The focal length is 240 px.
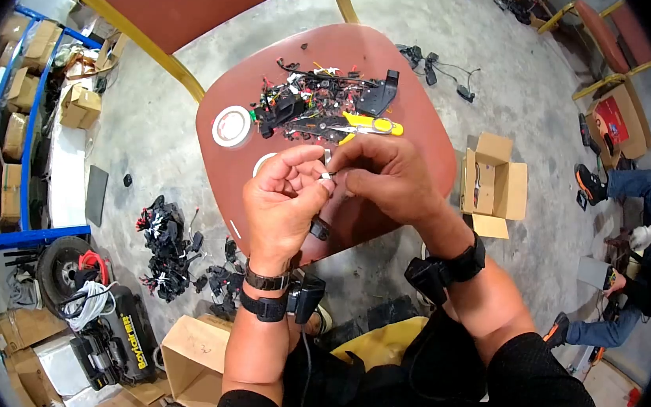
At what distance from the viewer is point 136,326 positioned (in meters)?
0.78

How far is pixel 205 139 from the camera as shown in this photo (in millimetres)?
381

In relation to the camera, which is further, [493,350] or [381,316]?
[381,316]

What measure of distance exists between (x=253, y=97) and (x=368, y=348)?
0.59 meters

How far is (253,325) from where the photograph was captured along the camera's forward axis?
0.26 meters

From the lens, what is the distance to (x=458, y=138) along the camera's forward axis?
767 millimetres

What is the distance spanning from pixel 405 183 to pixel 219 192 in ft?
0.97

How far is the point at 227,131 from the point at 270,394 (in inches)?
16.28

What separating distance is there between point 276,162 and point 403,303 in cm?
69.1

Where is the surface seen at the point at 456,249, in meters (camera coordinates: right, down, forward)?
(0.147, 0.050, 0.239)

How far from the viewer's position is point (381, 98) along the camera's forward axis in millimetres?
319

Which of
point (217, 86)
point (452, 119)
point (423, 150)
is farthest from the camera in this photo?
point (452, 119)

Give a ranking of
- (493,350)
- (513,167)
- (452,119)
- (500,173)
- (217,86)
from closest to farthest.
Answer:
(493,350) < (217,86) < (513,167) < (500,173) < (452,119)

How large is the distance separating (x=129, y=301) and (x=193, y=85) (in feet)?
3.20

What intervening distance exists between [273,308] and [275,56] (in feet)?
1.31

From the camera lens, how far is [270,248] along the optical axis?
9.13 inches

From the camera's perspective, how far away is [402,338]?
49.2 centimetres

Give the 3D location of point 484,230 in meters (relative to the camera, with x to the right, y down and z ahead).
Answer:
(0.485, 0.078, 0.621)

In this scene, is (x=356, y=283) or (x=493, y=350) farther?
(x=356, y=283)

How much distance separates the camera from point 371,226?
339 millimetres

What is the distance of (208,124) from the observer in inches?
14.95

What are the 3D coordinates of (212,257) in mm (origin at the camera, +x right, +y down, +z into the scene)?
(-435, 208, 849)
